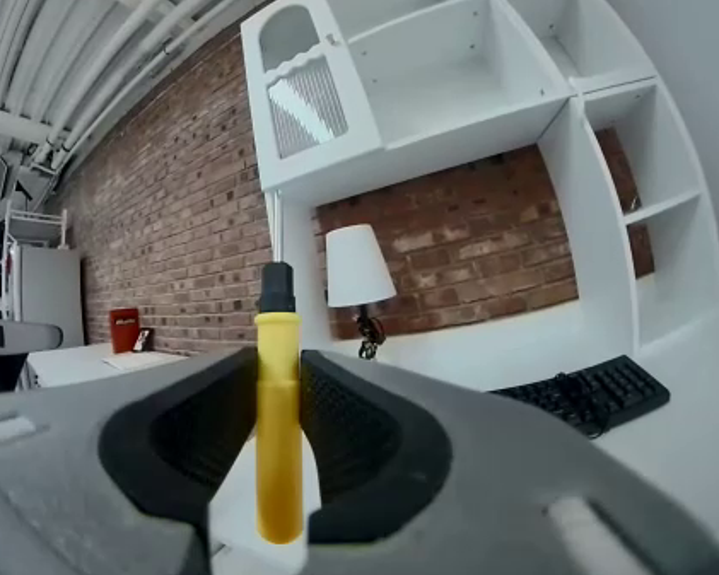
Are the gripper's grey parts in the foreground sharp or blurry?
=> Blurry
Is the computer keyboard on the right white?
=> No, it's black.
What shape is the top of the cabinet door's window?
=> Arched
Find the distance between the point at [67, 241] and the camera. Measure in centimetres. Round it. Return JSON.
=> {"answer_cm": 152}
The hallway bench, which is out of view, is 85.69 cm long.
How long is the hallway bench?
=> 85.69 cm
